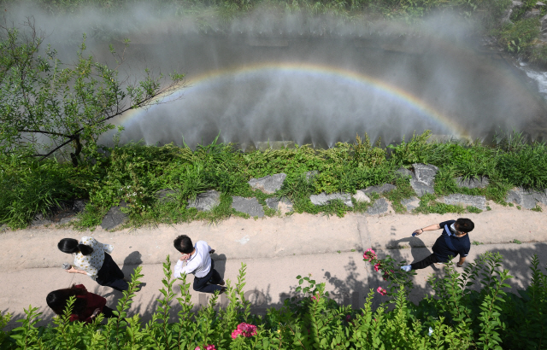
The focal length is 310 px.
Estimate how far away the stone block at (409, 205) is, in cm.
568.8
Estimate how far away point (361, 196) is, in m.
5.750
